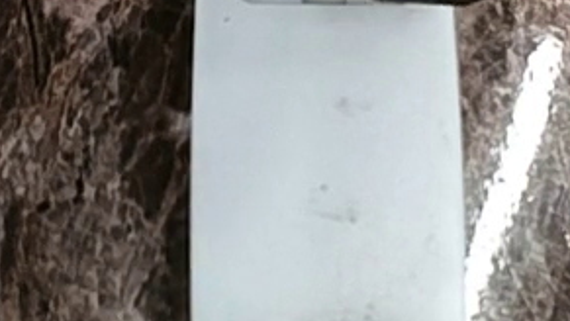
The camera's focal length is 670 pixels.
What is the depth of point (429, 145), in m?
0.09
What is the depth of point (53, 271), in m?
0.10
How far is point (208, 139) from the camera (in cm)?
8.4
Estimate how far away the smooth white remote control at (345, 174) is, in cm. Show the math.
Physical size ~ 3.4 cm
Edges: (190, 174), (461, 174)
Size in pixels = 461 - 190 = 271 px
Depth = focal length * physical size / size in pixels = 670 * 3.4 / 271 = 8.4 cm
